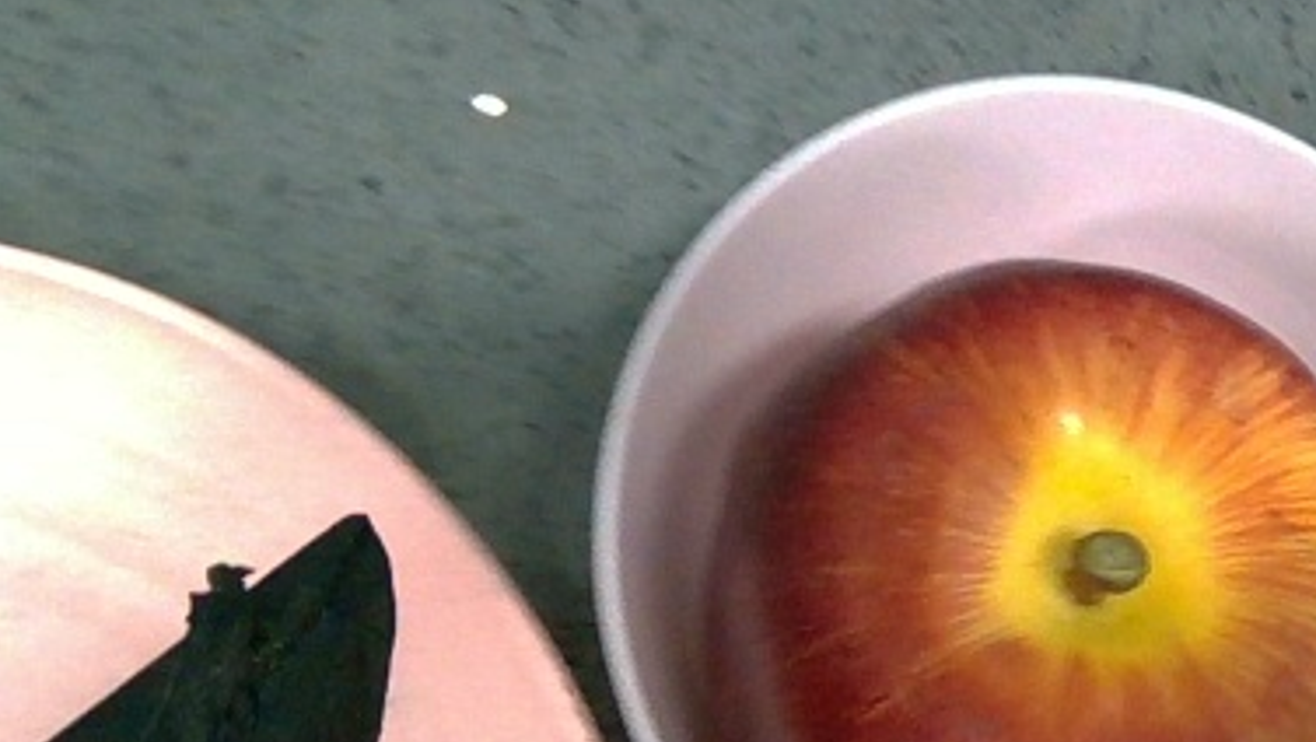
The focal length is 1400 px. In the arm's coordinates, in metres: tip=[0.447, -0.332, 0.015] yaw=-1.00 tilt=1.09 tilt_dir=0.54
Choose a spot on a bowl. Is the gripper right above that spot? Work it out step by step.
Bowl: pixel (992, 169)
Where the gripper would land: (907, 708)
Error right in the image ≈ 0.017 m
Error up in the image ≈ 0.082 m
Image right, in the arm's axes = (cos(yaw), sin(yaw)) = (cos(-1.00), sin(-1.00)) = (0.540, -0.841)
Image up, in the arm's axes = (-sin(yaw), cos(yaw)) = (0.841, 0.540)
Move = error right × image right + error up × image up = 0.017 × (0.540, -0.841) + 0.082 × (0.841, 0.540) = (0.078, 0.030) m
Goal = tip + move = (0.447, -0.332) + (0.078, 0.030) = (0.525, -0.302) m
Distance to move = √(0.078² + 0.030²) = 0.084 m
Lined up (within 0.02 m)? 0.084 ≥ 0.02, so no
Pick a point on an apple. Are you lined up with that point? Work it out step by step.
Apple: pixel (1055, 624)
Where the gripper would land: (907, 708)
Error right in the image ≈ 0.014 m
Error up in the image ≈ 0.007 m
Image right, in the arm's axes = (cos(yaw), sin(yaw)) = (cos(-1.00), sin(-1.00)) = (0.540, -0.841)
Image up, in the arm's axes = (-sin(yaw), cos(yaw)) = (0.841, 0.540)
Move = error right × image right + error up × image up = 0.014 × (0.540, -0.841) + 0.007 × (0.841, 0.540) = (0.013, -0.008) m
Goal = tip + move = (0.447, -0.332) + (0.013, -0.008) = (0.460, -0.340) m
Distance to move = √(0.013² + (-0.008)²) = 0.015 m
Lined up (within 0.02 m)? 0.015 < 0.02, so yes
